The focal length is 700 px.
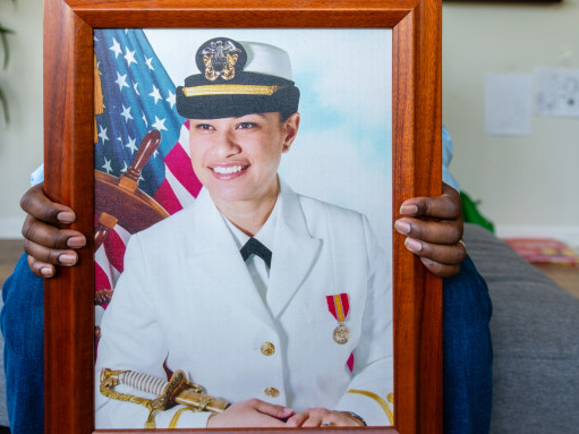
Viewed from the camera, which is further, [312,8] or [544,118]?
[544,118]

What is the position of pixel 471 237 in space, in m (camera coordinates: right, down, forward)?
(0.47, 0.05, 1.79)

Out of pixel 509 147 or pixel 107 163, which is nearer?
pixel 107 163

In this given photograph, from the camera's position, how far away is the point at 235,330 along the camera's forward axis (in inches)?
30.6

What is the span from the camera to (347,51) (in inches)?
30.3

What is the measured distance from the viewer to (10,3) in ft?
12.3

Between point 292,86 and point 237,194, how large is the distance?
135mm

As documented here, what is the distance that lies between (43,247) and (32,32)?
334 centimetres

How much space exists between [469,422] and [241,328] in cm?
32

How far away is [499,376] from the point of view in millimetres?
1015

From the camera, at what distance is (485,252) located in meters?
1.64

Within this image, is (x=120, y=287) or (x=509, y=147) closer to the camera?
(x=120, y=287)

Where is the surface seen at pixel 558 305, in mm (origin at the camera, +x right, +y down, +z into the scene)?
(466, 154, 1214)

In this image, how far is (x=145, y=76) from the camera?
76 centimetres

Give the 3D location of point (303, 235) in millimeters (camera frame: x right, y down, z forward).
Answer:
(15, 21, 788)

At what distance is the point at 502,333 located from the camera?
42.3 inches

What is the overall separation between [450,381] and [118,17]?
1.90ft

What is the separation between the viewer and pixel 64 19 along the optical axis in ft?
2.45

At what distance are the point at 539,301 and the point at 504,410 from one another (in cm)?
28

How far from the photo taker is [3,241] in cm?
377

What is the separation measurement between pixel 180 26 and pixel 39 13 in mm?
3336
